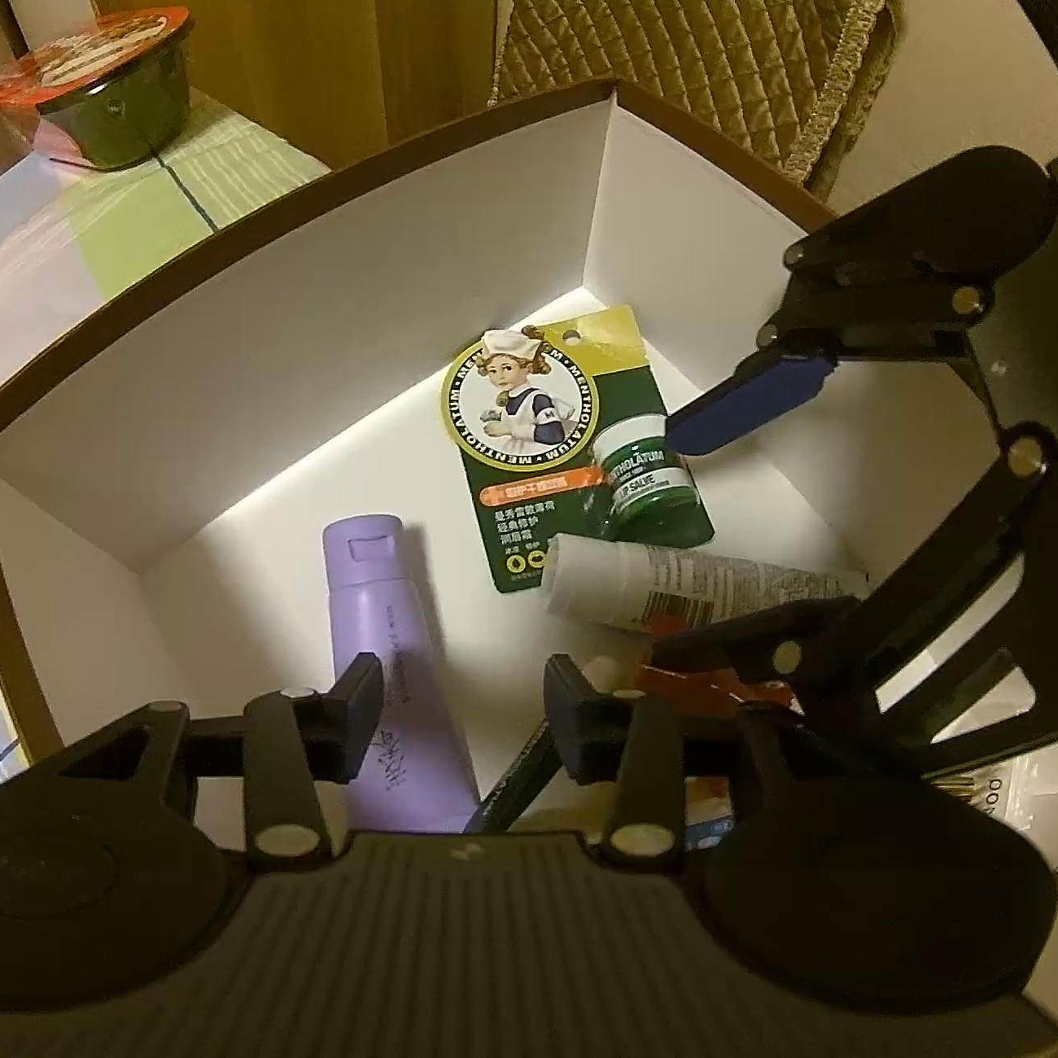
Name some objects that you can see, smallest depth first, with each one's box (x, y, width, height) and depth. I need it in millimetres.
1. purple squeeze tube: [323, 514, 156, 319]; 185 mm
2. white tube: [540, 534, 327, 97]; 193 mm
3. green mentholatum package: [441, 306, 272, 286]; 242 mm
4. quilted chair cover: [492, 0, 403, 195]; 373 mm

